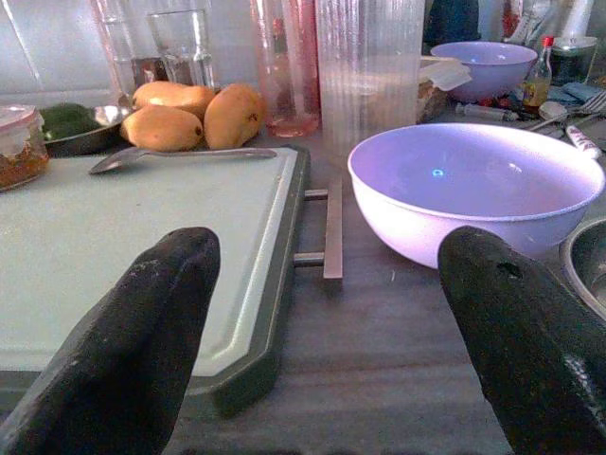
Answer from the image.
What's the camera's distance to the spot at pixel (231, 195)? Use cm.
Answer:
30.5cm
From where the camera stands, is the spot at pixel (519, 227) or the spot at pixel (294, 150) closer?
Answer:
the spot at pixel (519, 227)
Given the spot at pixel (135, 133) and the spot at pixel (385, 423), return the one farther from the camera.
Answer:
the spot at pixel (135, 133)
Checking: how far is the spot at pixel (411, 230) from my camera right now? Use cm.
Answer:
19.5cm
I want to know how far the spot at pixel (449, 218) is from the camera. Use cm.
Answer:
17.6cm
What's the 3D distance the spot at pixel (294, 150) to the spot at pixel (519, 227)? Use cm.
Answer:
25.0cm
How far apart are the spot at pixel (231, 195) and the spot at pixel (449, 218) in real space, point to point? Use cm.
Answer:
18.0cm
